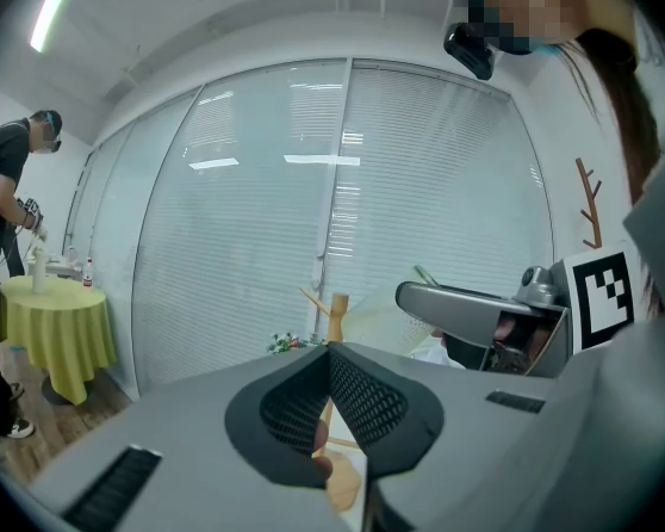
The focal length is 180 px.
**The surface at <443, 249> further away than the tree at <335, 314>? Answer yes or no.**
Yes.

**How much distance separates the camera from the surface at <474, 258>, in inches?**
Approx. 22.9 in.

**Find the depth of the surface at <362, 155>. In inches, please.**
Approx. 25.4 in.

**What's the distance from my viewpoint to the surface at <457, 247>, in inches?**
Approx. 23.3 in.

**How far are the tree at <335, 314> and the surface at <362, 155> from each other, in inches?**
Approx. 26.5 in.

